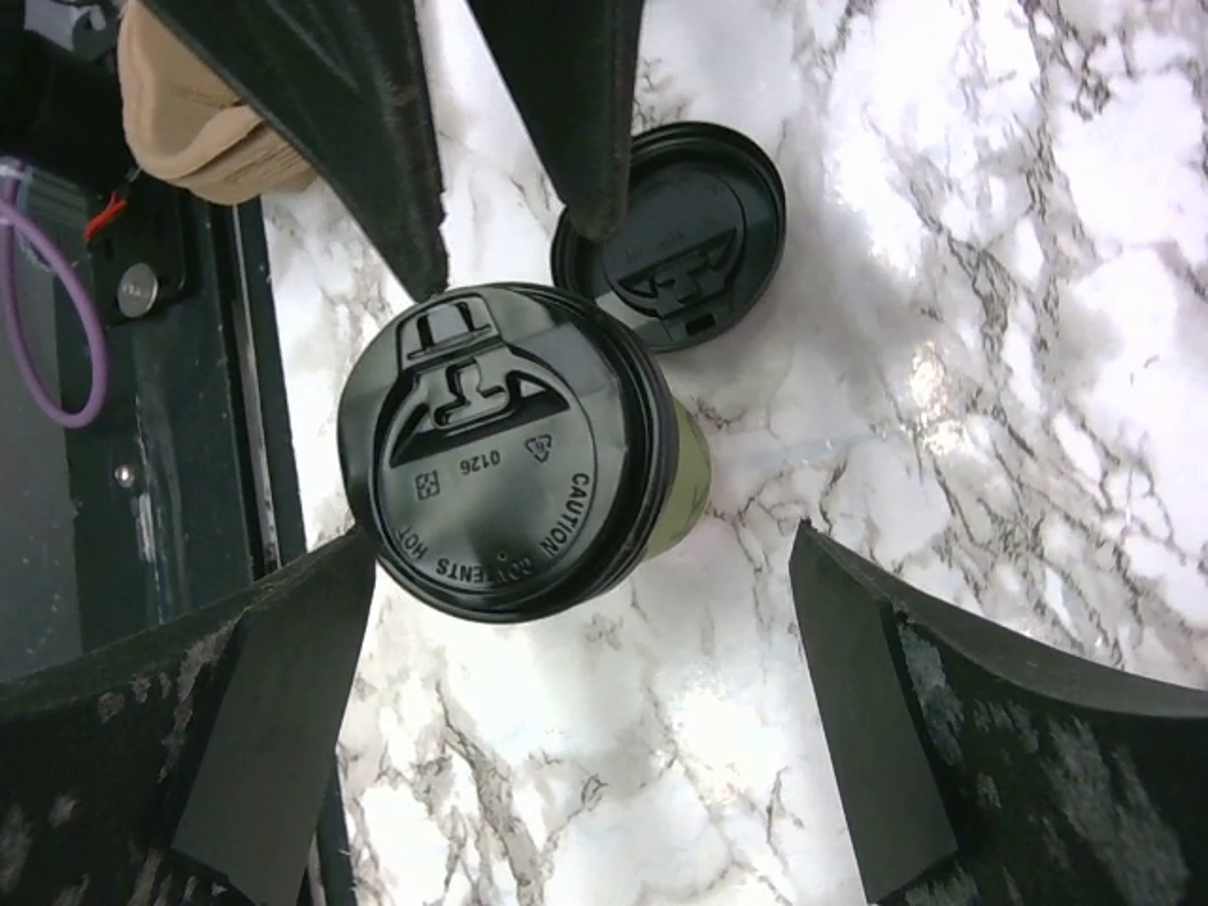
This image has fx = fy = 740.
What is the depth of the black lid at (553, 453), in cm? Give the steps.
Real span ~ 8.4 cm
Edge pixels: (340, 453), (676, 453)
Apparent span = 676 - 340 = 336 px
Distance = focal length * real span / apparent span = 740 * 8.4 / 336 = 18.5 cm
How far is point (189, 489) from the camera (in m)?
0.38
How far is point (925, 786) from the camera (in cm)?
8.8
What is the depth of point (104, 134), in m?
0.38
